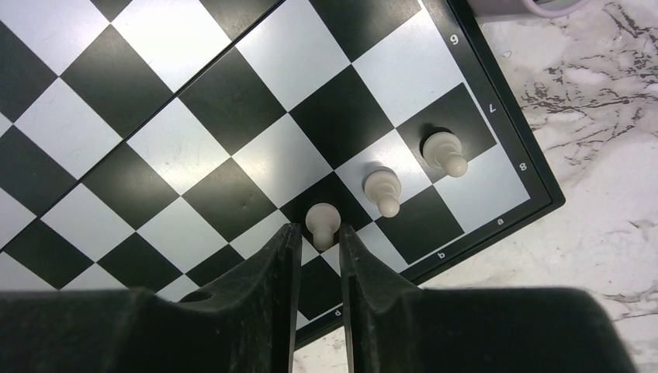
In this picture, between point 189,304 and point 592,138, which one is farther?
point 592,138

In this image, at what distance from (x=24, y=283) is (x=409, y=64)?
21.8cm

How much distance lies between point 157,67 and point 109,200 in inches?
2.63

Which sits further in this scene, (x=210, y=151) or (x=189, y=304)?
(x=210, y=151)

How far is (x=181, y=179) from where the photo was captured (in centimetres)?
14.9

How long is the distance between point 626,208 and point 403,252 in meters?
0.12

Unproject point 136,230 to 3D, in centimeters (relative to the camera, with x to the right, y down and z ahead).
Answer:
(-9.3, 2.0, 16.0)

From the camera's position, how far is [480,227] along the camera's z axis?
0.16 metres

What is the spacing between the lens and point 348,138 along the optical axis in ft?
0.46

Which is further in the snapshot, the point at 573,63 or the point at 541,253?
the point at 541,253

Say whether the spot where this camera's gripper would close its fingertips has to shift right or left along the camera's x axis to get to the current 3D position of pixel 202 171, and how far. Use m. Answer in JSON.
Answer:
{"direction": "left", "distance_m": 0.051}

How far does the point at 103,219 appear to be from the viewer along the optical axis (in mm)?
158

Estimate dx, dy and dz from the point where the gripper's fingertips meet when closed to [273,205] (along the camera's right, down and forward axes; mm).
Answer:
(-21, -11, 5)

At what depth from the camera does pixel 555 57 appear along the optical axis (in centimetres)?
14.3

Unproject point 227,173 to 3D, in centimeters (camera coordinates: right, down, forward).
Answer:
(-4.5, -0.7, 14.8)

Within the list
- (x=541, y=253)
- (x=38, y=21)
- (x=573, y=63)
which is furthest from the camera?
(x=541, y=253)

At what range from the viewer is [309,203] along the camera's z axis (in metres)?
0.15

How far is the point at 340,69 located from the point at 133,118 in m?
0.09

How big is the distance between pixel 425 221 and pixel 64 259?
0.18m

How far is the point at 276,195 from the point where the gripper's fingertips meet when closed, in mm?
25

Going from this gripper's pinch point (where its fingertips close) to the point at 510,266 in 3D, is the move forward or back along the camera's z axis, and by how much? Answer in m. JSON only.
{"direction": "forward", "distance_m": 0.039}

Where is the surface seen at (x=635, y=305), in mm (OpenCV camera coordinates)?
(183, 70, 200)

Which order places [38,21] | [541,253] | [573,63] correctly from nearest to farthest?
[38,21] → [573,63] → [541,253]

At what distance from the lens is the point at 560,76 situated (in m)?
0.15

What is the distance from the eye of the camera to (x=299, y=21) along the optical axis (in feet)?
0.40

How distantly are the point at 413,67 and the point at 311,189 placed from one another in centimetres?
6.6

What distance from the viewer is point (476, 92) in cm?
13.4
